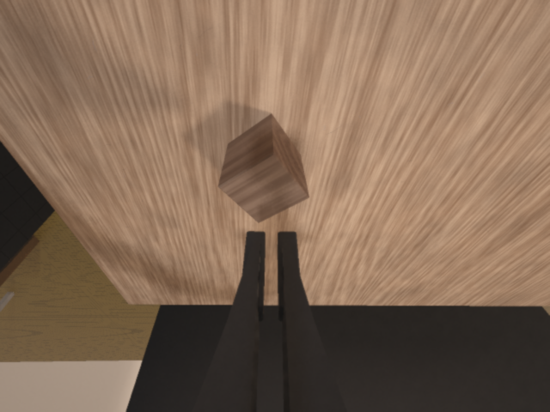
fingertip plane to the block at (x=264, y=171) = 6 centimetres
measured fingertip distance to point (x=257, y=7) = 15 centimetres
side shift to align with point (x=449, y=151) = 17 centimetres right
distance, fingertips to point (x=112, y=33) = 18 centimetres
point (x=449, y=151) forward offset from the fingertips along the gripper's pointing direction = 13 centimetres
